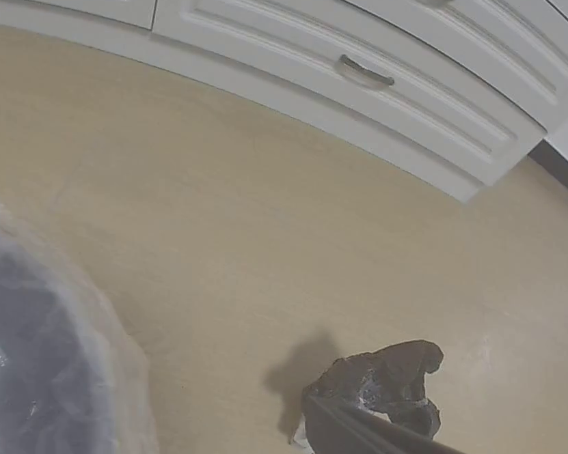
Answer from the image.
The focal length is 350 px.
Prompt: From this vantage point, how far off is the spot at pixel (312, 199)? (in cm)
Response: about 65.0 cm

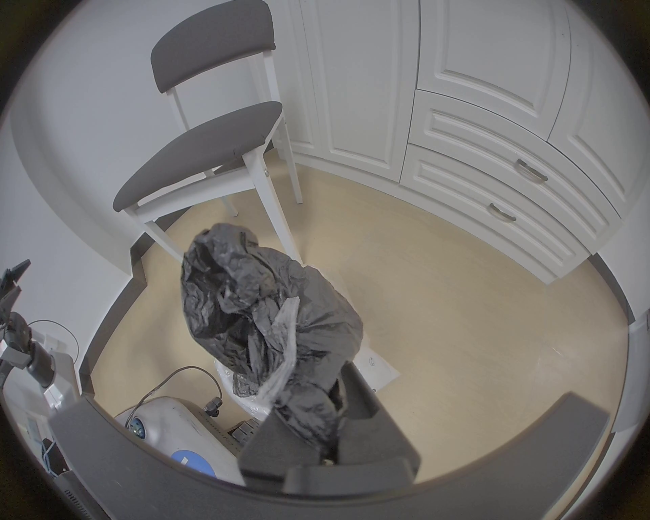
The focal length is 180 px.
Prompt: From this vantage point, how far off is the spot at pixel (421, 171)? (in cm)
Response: about 55.3 cm

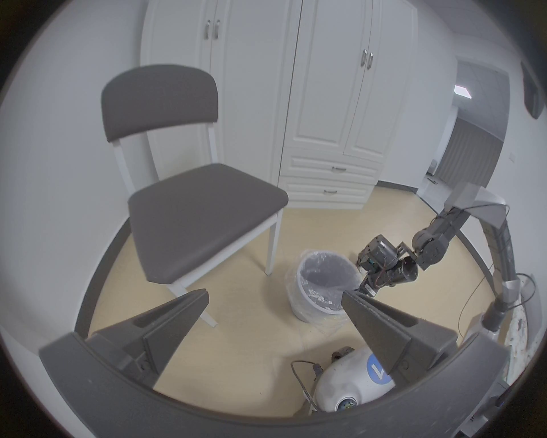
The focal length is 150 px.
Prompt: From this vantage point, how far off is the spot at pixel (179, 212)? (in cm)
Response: about 30.6 cm

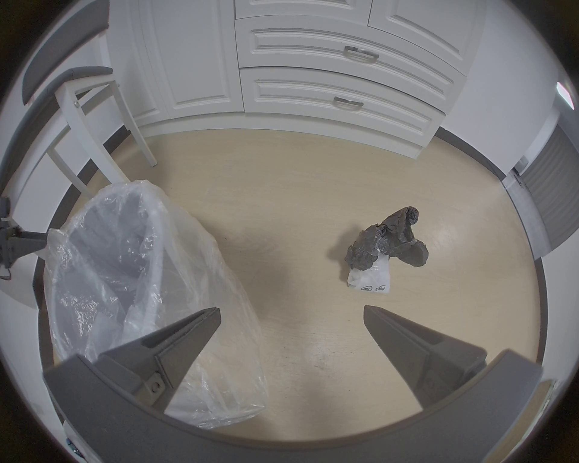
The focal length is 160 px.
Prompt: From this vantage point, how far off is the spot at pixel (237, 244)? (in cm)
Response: about 36.0 cm

